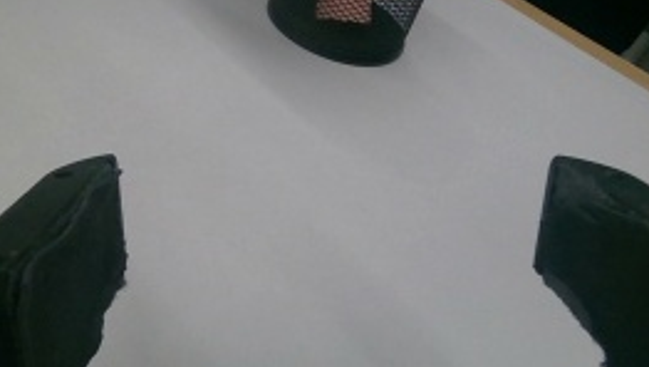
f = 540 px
Prompt: Looking at this photo, would you say the surface at 201,45 is nearer to the camera than the surface at 303,311?
Response: No.

Prompt: Which one is farther, camera-wise: the surface at 521,80 or the surface at 484,216?
Response: The surface at 521,80.

Prompt: Need to know the nearer one: the surface at 139,336 or the surface at 387,261.
Response: The surface at 139,336.

Prompt: For this image, determine the depth of the surface at 447,281. No need to be exact.
Response: 197 mm.

Prompt: How far is the surface at 139,336 to the surface at 303,311? No need to be exact.
Response: 49 mm.

